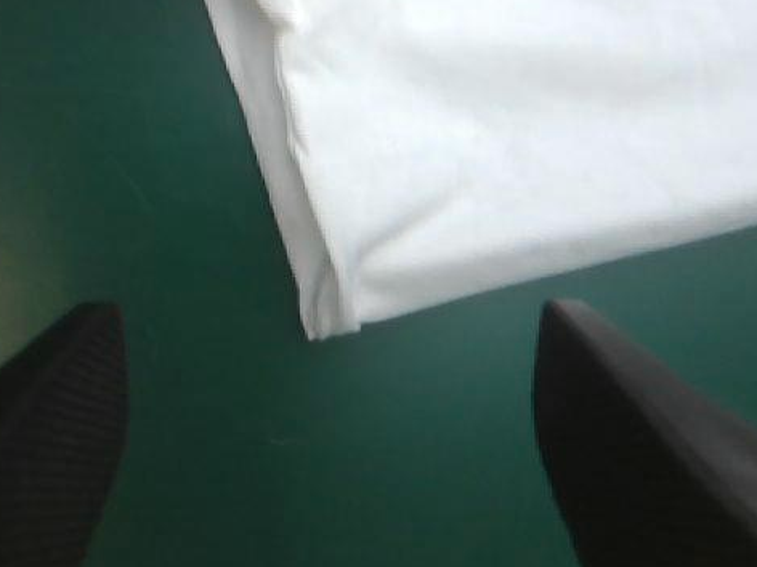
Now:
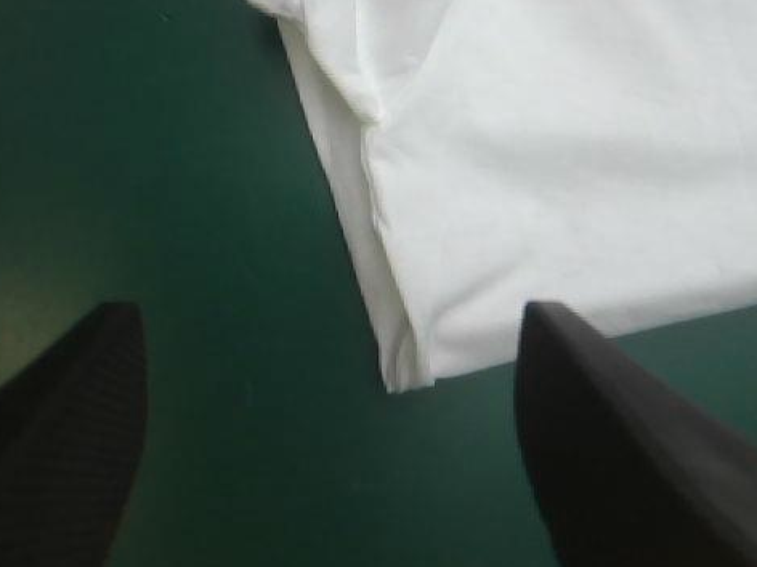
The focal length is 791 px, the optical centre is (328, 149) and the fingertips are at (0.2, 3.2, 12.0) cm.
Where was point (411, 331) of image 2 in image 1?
[333, 272]
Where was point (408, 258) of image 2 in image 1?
[329, 189]
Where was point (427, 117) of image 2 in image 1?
[352, 22]
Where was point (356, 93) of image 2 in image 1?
out of view
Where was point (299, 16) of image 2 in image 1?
out of view
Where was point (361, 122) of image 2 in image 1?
[275, 26]
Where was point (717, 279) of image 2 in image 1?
[670, 210]
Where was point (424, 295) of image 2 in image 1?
[348, 231]
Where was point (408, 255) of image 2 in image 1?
[329, 185]
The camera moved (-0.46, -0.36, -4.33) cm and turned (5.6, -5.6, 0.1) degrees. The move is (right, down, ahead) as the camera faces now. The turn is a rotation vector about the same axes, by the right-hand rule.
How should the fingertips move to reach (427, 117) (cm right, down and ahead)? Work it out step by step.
Match in image 1: (352, 22)
Lens distortion: small
Corrected for the turn = (352, 22) rotated by (-5.6, 5.6, -0.1) degrees = (429, 100)
Shift in y = 100 - 117 = -17 px
Pixels from centre = 100 - 149 = -49 px
Depth = (focal length × move down - pixels from centre × move ahead) / shift = (791 × (-0.36) - (-49) × (-4.33)) / (-17) = (-284.76 - 212.17) / (-17) = -496.93 / (-17) = 29.2 cm
Right of the camera = (x - centre x) × depth / focal length = (427 - 328) × 29.2 / 791 = 3.7 cm
Down from the camera = (y - centre y) × depth / focal length = (117 - 149) × 29.2 / 791 = -1.2 cm
Offset = (right, down, depth) - fingertips = (3.7, -1.2, 29.2) - (0.2, 3.2, 12.0) = (3.5, -4.4, 17.2) cm
Would closing now pinch that exact spot? no
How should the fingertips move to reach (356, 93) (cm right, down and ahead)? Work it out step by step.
Match in image 1: out of view, so can't triangulate
Estimated depth ≈ 26.4 cm
Right of the camera = (x - centre x) × depth / focal length = (356 - 328) × 26.4 / 791 = 0.9 cm
Down from the camera = (y - centre y) × depth / focal length = (93 - 149) × 26.4 / 791 = -1.9 cm
Offset = (right, down, depth) - fingertips = (0.9, -1.9, 26.4) - (0.2, 3.2, 12.0) = (0.7, -5.1, 14.4) cm
Would closing now pinch that exact spot? no
